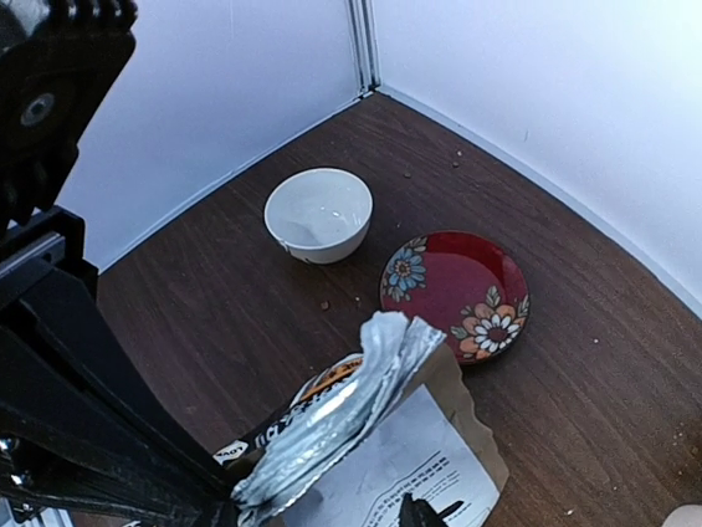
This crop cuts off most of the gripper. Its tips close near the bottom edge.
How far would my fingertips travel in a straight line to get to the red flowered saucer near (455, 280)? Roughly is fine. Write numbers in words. thirty-eight centimetres
